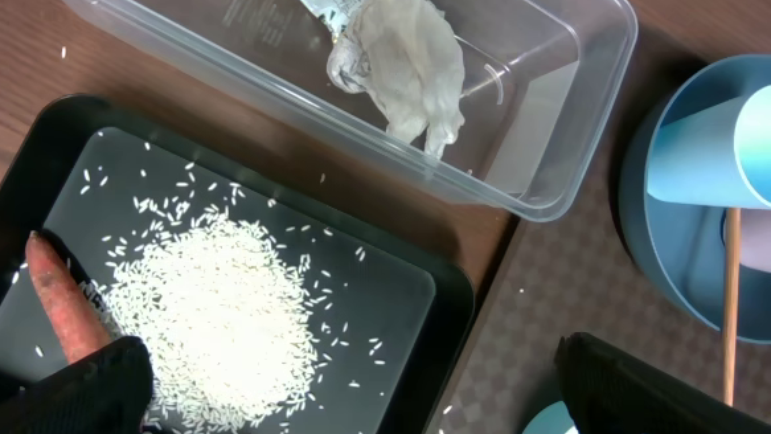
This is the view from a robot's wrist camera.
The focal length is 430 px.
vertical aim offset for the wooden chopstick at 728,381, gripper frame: down 0.163 meters
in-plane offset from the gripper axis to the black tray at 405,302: right 0.038 meters, down 0.119 meters
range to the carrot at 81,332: 0.242 meters
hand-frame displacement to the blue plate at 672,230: right 0.253 meters, down 0.093 meters, forward 0.222 meters
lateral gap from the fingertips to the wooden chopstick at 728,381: right 0.258 meters
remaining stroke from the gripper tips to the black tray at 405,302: 0.167 meters
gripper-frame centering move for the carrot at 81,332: left 0.153 meters, down 0.099 meters
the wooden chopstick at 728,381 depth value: 0.290 meters
